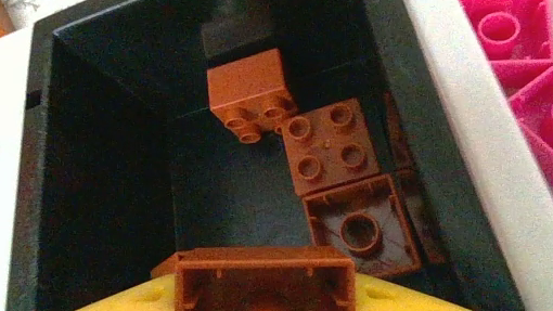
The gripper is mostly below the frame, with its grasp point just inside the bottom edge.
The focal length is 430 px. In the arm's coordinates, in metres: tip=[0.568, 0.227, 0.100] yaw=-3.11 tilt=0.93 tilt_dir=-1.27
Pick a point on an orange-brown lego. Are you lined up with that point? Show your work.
Orange-brown lego: pixel (234, 293)
Where the gripper would land if it went straight down: (264, 296)
Offset right in the image ≈ -0.003 m
Offset up in the image ≈ 0.000 m
Image right, in the arm's axes = (cos(yaw), sin(yaw)) = (cos(-3.11), sin(-3.11)) = (-1.000, -0.032)
Image up, in the arm's axes = (-sin(yaw), cos(yaw)) = (0.032, -1.000)
Move = offset right × image right + offset up × image up = -0.003 × (-1.000, -0.032) + 0.000 × (0.032, -1.000) = (0.003, 0.000) m
New position = tip + move = (0.568, 0.227) + (0.003, 0.000) = (0.571, 0.227) m
Length of the move = √(0.003² + 0.000²) = 0.003 m
Lined up (within 0.02 m)? 0.003 < 0.02, so yes
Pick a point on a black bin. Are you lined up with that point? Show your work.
Black bin: pixel (125, 157)
Where the gripper would land if it went straight down: (264, 296)
Offset right in the image ≈ -0.069 m
Offset up in the image ≈ 0.057 m
Image right, in the arm's axes = (cos(yaw), sin(yaw)) = (cos(-3.11), sin(-3.11)) = (-1.000, -0.032)
Image up, in the arm's axes = (-sin(yaw), cos(yaw)) = (0.032, -1.000)
Move = offset right × image right + offset up × image up = -0.069 × (-1.000, -0.032) + 0.057 × (0.032, -1.000) = (0.071, -0.055) m
New position = tip + move = (0.568, 0.227) + (0.071, -0.055) = (0.639, 0.172) m
Length of the move = √(0.071² + (-0.055)²) = 0.090 m
Lined up (within 0.02 m)? 0.090 ≥ 0.02, so no
